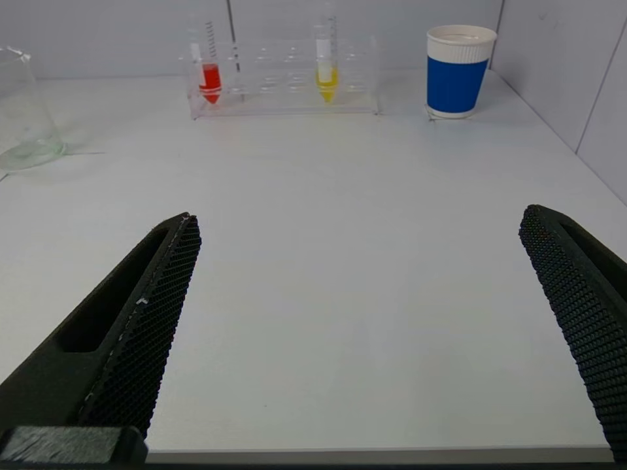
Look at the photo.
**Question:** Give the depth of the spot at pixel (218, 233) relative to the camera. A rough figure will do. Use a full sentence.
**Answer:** The spot at pixel (218, 233) is at a depth of 35 cm.

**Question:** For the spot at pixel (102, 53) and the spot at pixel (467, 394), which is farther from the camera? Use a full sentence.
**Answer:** As for the spot at pixel (102, 53) and the spot at pixel (467, 394), the farther away is the spot at pixel (102, 53).

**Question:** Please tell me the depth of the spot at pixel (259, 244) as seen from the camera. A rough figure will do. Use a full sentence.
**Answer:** The photo places the spot at pixel (259, 244) at a depth of 34 cm.

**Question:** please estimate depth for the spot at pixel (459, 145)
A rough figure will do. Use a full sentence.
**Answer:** The camera is separated from the spot at pixel (459, 145) by 46 cm.

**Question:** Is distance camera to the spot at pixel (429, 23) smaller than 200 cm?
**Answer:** Yep.

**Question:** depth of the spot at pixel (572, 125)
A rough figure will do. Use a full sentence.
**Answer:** Along the camera's viewing axis, the spot at pixel (572, 125) is 44 cm out.

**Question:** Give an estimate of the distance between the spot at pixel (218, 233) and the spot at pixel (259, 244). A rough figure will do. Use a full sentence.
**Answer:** A straight line from the spot at pixel (218, 233) to the spot at pixel (259, 244) would be 4 cm long.

